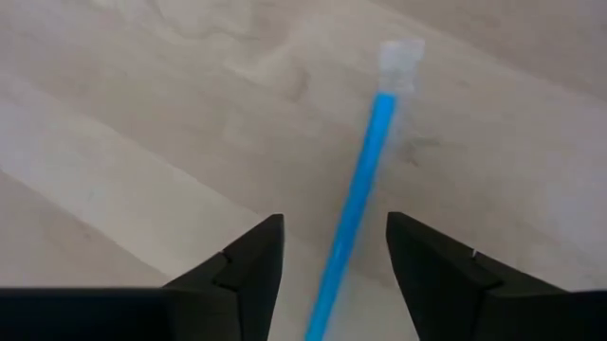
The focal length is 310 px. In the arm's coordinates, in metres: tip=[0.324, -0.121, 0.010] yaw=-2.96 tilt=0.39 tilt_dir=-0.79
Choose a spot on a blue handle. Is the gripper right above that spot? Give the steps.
Blue handle: at (384, 104)
Going straight down, the gripper lands at: (339, 215)
Error right in the image ≈ 0.017 m
Error up in the image ≈ 0.045 m
Image right, in the arm's axes = (cos(yaw), sin(yaw)) = (cos(-2.96), sin(-2.96)) = (-0.984, -0.181)
Image up, in the arm's axes = (-sin(yaw), cos(yaw)) = (0.181, -0.984)
Move = error right × image right + error up × image up = 0.017 × (-0.984, -0.181) + 0.045 × (0.181, -0.984) = (-0.009, -0.047) m
Target = tip + move = (0.324, -0.121) + (-0.009, -0.047) = (0.315, -0.168) m
Length of the move = √((-0.009)² + (-0.047)²) = 0.048 m
Lined up (within 0.02 m)? 0.048 ≥ 0.02, so no
